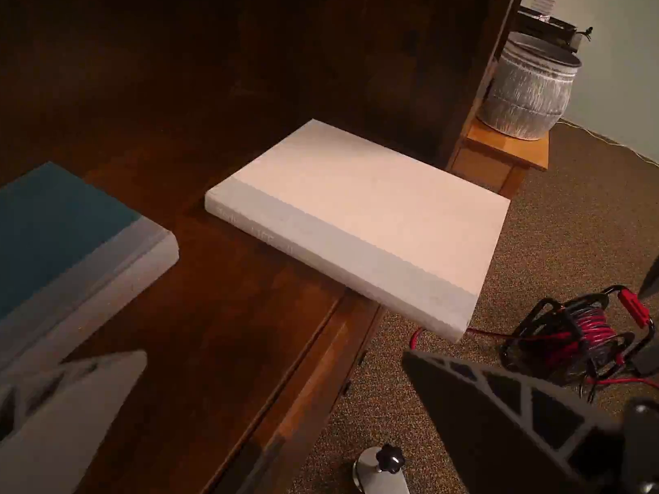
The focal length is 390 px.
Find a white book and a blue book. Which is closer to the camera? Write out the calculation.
White book: at (394, 226), depth ≈ 34.0 cm
Blue book: at (19, 277), depth ≈ 25.4 cm
Depths: 25.4 < 34.0
Answer: blue book
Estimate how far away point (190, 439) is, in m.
0.223
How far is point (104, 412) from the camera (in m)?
0.092
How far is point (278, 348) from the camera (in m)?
0.271
